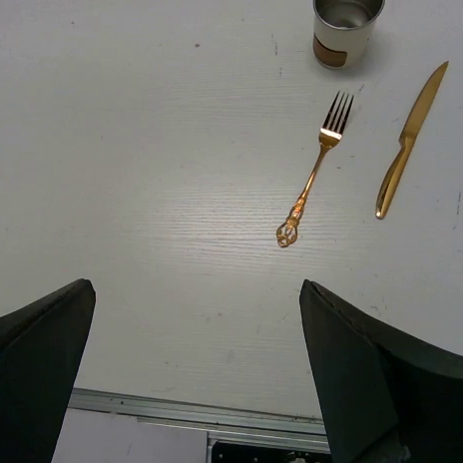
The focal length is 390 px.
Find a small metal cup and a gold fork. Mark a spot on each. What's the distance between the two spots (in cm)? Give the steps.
Small metal cup: at (359, 15), depth ≈ 46.7 cm
Gold fork: at (333, 127), depth ≈ 49.0 cm
Difference in the image plane ≈ 13.2 cm
Depth difference = 49.0 − 46.7 = 2.3 cm
Total distance = √(difference in the image plane² + depth difference²) = √(13.2² + 2.3²) = 13.4 cm
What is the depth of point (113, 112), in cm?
55.3
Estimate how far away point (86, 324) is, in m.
0.143
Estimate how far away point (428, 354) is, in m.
0.080
